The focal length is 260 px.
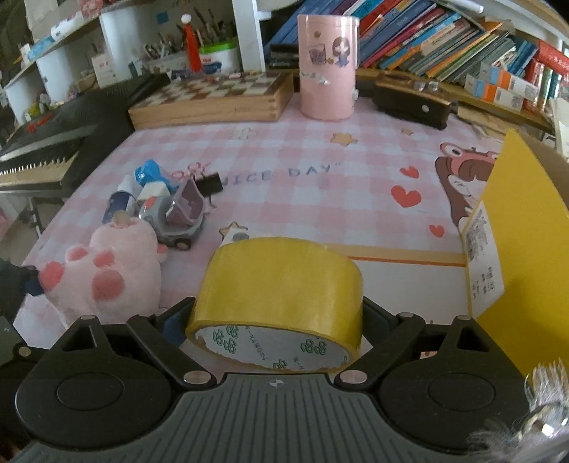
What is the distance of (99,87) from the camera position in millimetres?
619

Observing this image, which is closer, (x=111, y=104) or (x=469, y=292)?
(x=469, y=292)

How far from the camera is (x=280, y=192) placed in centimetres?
26.5

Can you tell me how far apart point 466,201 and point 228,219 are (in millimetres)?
255

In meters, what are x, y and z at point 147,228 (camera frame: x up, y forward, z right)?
(0.006, 0.182, -0.095)

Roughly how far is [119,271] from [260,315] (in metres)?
0.095

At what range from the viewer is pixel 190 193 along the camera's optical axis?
0.211 metres

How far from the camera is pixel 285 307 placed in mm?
89

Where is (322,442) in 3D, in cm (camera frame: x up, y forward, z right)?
(-3.7, 3.7, 0.9)

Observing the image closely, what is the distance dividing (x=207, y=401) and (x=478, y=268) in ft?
0.673

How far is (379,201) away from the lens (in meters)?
0.244

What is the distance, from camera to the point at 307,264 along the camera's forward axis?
0.100 m

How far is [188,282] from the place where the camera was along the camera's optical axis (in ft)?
0.671

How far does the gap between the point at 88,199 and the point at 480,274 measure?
1.472 feet

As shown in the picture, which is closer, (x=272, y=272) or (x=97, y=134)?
(x=272, y=272)

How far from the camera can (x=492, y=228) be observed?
146 millimetres

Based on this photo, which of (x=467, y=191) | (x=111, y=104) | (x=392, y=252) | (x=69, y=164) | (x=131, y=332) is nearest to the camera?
(x=131, y=332)

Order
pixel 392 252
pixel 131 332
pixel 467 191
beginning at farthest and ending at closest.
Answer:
pixel 467 191
pixel 392 252
pixel 131 332

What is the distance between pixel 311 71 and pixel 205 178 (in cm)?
21.4

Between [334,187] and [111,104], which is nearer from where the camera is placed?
[334,187]

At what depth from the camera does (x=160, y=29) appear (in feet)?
1.974

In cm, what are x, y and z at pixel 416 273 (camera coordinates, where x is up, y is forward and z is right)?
(-2.9, 18.9, 11.3)

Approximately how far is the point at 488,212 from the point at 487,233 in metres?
0.017
